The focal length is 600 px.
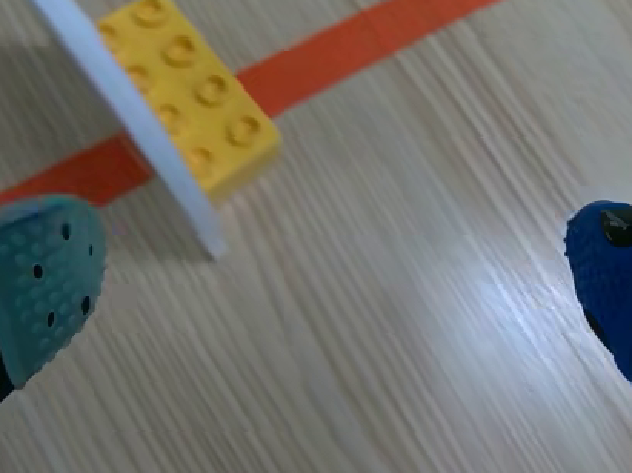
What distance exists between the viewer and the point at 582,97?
21.1 cm

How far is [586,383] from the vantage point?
0.194m

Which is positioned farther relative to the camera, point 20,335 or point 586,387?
point 586,387

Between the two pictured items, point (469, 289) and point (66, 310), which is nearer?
point (66, 310)

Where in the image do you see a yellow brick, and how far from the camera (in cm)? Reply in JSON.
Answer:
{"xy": [191, 95], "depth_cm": 17.8}

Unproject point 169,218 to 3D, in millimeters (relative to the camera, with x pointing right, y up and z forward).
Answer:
(-48, 6, 209)

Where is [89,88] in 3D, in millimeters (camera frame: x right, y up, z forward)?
(-78, 52, 217)

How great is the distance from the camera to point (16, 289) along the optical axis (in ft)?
0.317

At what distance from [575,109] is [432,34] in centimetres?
6.0

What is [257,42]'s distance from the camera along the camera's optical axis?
0.219 metres

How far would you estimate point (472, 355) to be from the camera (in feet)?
0.648

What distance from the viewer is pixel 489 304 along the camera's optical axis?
0.655 feet

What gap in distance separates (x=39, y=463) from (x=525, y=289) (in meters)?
0.164

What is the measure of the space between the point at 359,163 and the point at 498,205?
0.168 feet

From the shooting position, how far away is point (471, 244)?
0.203 meters

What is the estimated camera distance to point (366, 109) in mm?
213

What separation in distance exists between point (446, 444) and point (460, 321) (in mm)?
40
